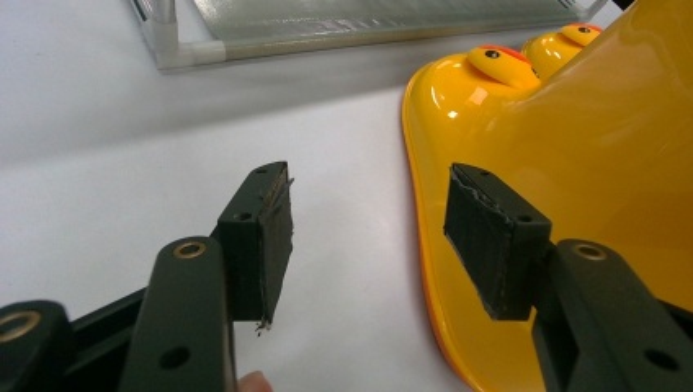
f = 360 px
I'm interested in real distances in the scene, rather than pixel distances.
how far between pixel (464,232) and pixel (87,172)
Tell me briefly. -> The distance from pixel (464,232) to pixel (87,172) is 14.8 cm.
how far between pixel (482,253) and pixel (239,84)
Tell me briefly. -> The distance from pixel (482,253) to pixel (239,84) is 16.1 cm.
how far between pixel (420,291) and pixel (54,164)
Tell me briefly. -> The distance from pixel (420,291) to pixel (54,164) is 16.7 cm.
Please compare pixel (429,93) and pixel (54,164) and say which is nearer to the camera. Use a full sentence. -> Of pixel (429,93) and pixel (54,164), the one in front from the camera's view is pixel (54,164).
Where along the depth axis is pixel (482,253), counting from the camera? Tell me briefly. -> The camera sees pixel (482,253) at a depth of 8.9 cm.
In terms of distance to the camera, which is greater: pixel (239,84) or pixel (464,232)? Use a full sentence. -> Given pixel (239,84) and pixel (464,232), the farther one from the lens is pixel (239,84).
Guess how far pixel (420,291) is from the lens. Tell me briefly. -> The distance between the lens and pixel (420,291) is 17.0 cm.
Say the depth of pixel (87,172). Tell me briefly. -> The depth of pixel (87,172) is 14.5 cm.
